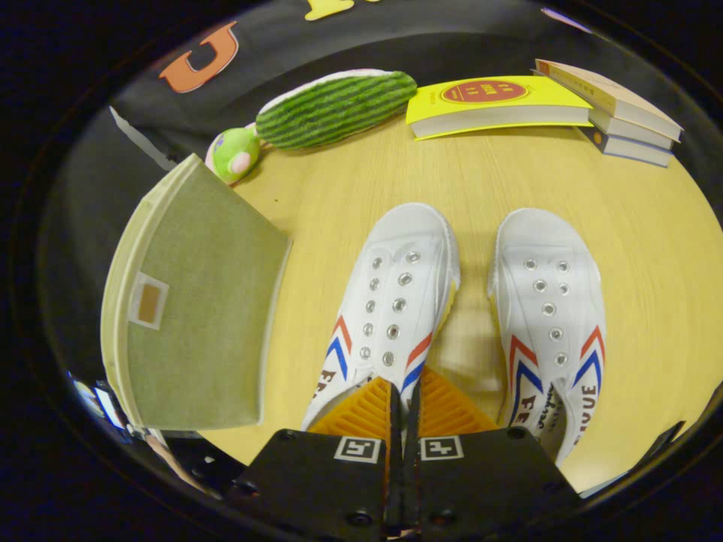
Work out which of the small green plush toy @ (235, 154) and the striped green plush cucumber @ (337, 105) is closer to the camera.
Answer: The striped green plush cucumber is nearer the lens.
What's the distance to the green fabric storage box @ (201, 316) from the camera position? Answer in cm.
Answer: It's roughly 17.3 cm from the lens.
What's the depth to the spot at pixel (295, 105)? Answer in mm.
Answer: Estimated at 279 mm.
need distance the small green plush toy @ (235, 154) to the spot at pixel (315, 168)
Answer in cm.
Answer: Just about 20.9 cm.
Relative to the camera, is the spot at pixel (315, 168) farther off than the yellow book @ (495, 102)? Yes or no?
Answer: yes
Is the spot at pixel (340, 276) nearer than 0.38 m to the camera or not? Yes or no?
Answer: yes
